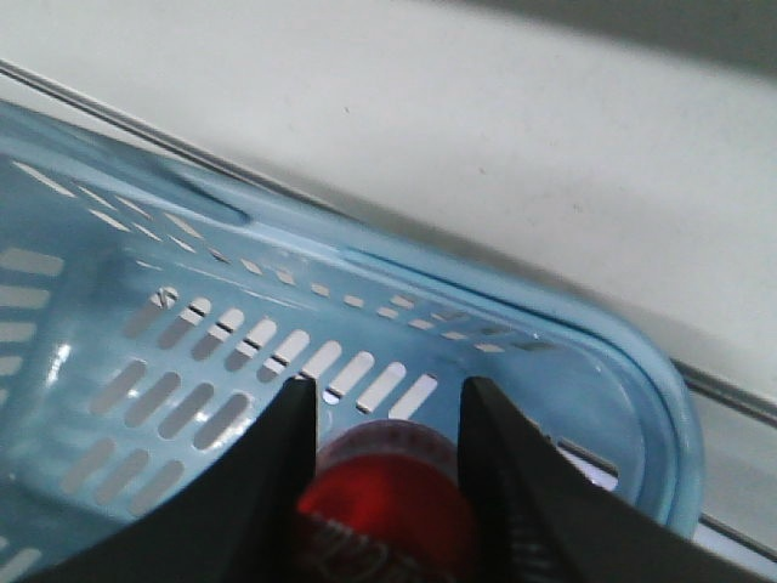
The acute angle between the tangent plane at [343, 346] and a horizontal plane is 19°.
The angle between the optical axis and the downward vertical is 26°.
